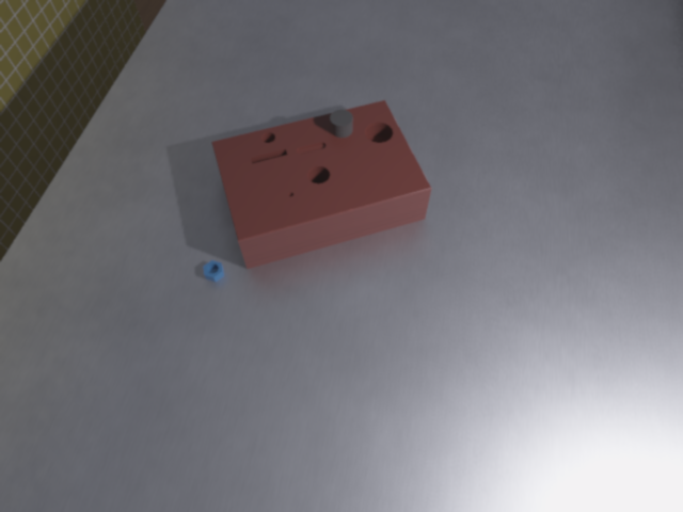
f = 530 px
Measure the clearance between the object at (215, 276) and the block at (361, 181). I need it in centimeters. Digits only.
2.0
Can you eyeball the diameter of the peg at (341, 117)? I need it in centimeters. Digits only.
2.1
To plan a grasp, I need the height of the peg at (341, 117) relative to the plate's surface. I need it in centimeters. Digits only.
1.5
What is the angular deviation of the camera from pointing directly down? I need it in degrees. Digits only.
31
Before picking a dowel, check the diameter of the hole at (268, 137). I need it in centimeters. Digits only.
1.3
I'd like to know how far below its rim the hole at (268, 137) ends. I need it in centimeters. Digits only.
1.1
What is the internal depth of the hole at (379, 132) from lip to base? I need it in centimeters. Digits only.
1.8
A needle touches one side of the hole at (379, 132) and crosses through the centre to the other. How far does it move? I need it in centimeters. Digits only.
2.7
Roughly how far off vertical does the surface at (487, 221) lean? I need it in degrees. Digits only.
90
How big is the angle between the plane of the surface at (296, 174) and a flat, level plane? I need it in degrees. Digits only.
0
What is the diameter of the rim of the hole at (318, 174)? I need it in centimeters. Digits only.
2.0
